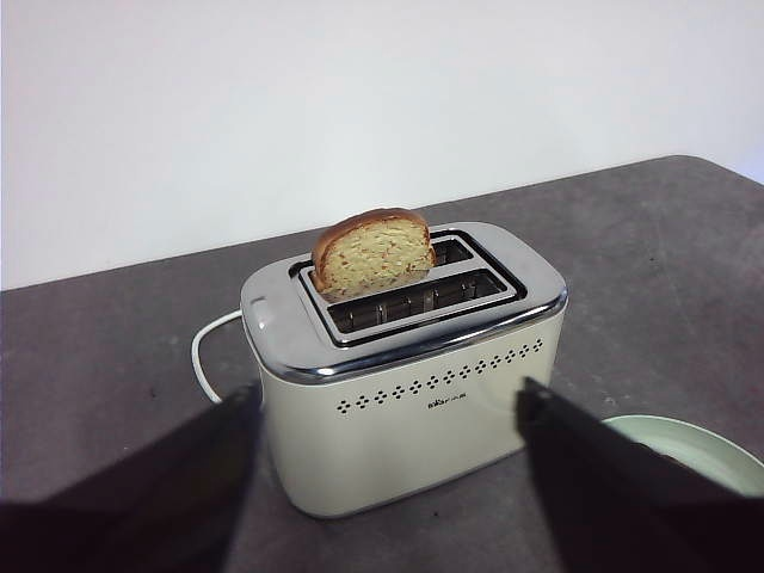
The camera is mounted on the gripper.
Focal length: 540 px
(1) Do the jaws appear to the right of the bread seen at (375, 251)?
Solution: yes
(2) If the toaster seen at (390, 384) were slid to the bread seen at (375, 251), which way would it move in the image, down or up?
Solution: up
